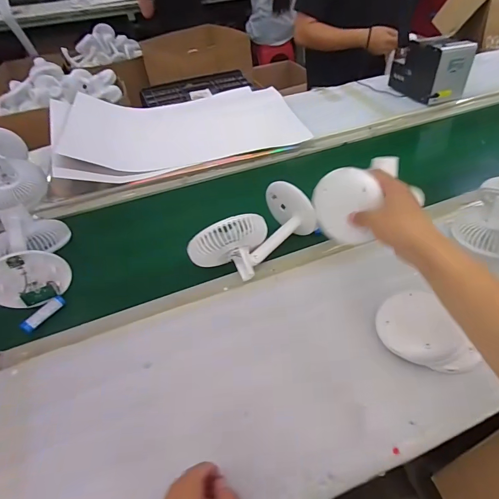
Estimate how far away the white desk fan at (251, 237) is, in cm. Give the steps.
Opposite edges: (196, 265), (303, 193)
Physical size ≈ 21.5 cm
Size in pixels = √((303 - 196)² + (265 - 193)²) = 129 px
Focal length ≈ 350 px
Distance from the camera = focal length · physical size / size in pixels = 350 · 21.5 / 129 = 58.3 cm
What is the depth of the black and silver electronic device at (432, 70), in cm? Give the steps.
Opposite edges: (390, 70), (470, 70)
Physical size ≈ 23.3 cm
Size in pixels = 470 - 390 = 80 px
Distance from the camera = focal length · physical size / size in pixels = 350 · 23.3 / 80 = 101.9 cm
